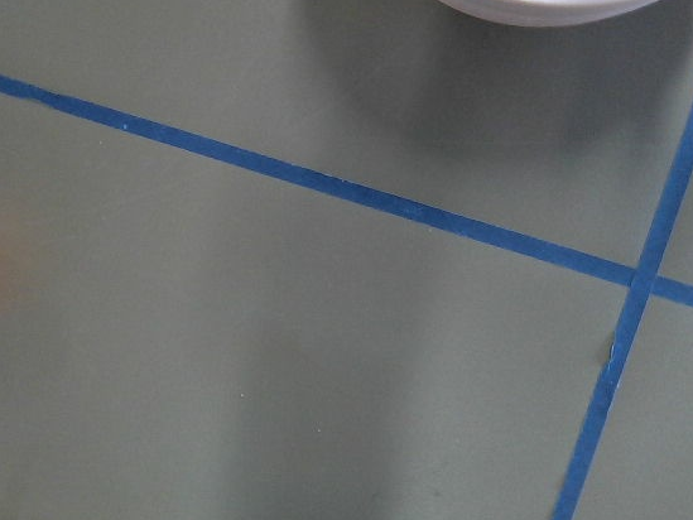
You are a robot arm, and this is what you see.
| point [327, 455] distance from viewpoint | 317mm |
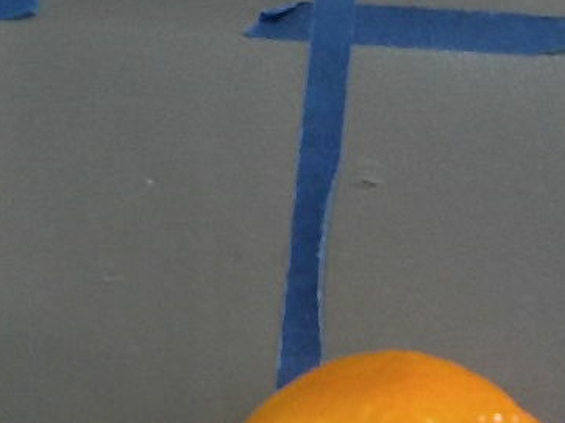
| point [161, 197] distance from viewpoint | 172mm |
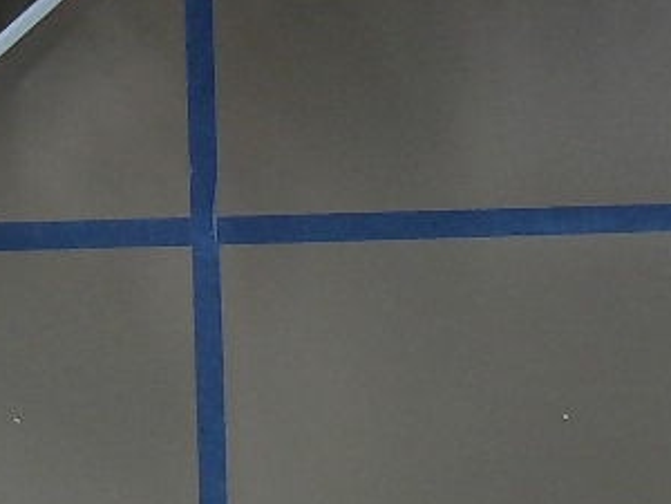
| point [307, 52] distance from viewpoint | 372mm |
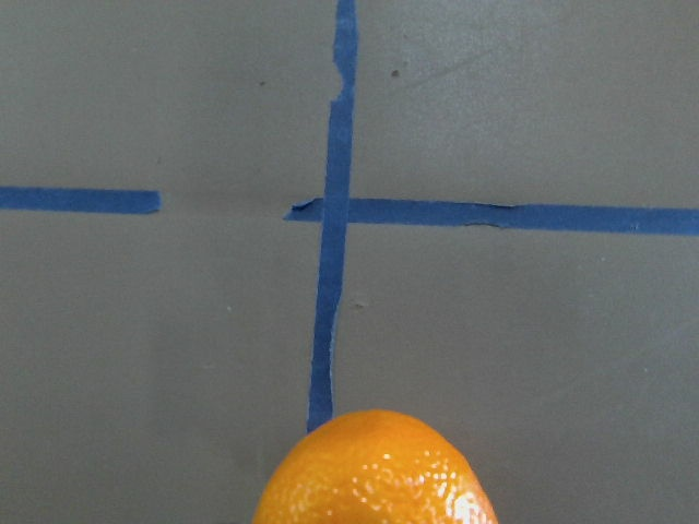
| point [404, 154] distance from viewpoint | 200mm |
